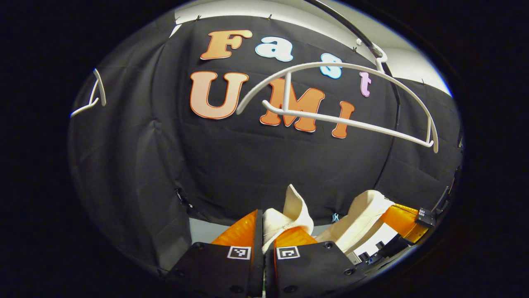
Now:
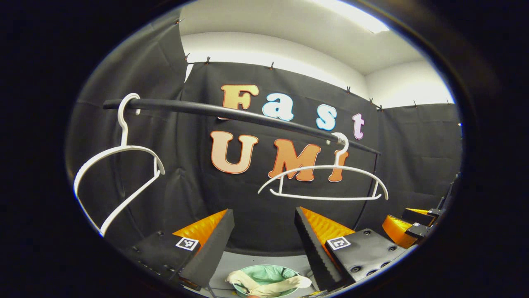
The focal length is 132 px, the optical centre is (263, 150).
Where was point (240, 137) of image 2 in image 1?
[226, 75]
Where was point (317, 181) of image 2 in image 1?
[319, 134]
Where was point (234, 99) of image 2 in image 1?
[222, 41]
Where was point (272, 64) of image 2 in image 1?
[269, 16]
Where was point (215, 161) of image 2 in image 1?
[195, 105]
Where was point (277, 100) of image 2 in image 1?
[274, 42]
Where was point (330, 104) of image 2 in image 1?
[336, 55]
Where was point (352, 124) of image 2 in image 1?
[359, 80]
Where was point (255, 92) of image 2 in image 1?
[248, 35]
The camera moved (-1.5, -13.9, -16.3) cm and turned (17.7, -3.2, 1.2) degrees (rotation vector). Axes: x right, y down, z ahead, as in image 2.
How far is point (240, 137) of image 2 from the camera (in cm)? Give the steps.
Same point in image 1: (226, 75)
Lens distortion: too large to triangulate
Depth by eye ≈ 86.8 cm
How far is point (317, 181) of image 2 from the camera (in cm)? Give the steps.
Same point in image 1: (319, 134)
Lens distortion: too large to triangulate
Depth by eye ≈ 90.4 cm
